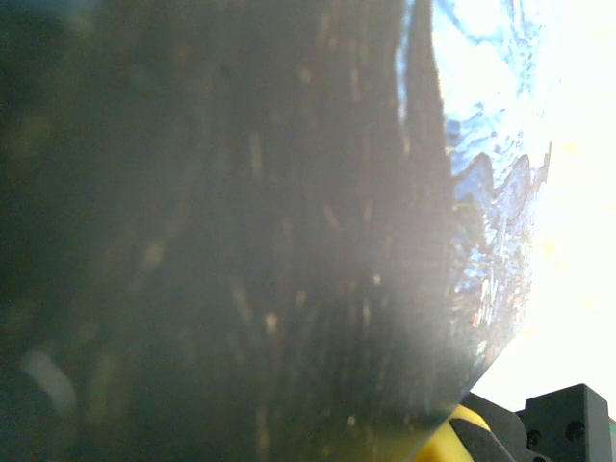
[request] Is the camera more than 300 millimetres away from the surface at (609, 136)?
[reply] yes
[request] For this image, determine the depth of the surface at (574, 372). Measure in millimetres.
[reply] The depth is 511 millimetres.
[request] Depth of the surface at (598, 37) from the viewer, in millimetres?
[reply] Its depth is about 460 millimetres.
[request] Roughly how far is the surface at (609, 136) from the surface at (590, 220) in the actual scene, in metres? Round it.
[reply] I get 0.11 metres.
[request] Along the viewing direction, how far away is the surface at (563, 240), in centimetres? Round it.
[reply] Maybe 51 centimetres.
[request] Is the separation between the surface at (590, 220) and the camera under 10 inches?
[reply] no
